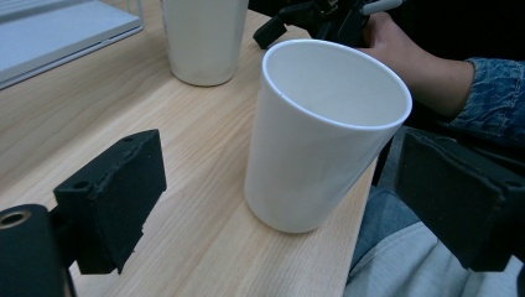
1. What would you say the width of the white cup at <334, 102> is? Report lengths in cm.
Around 6.4 cm, I'd say.
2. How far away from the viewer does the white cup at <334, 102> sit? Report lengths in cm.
That's 16.5 cm.
